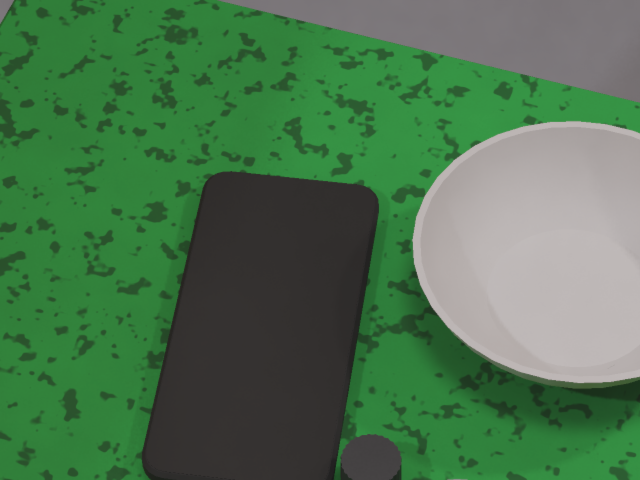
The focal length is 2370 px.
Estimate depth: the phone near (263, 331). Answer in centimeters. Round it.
The camera is separated from the phone near (263, 331) by 95 cm.
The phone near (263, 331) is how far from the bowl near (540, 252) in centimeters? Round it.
The straight-line distance between the bowl near (540, 252) and the phone near (263, 331) is 12 cm.
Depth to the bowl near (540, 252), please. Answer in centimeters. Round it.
The distance from the camera to the bowl near (540, 252) comes out to 97 cm.
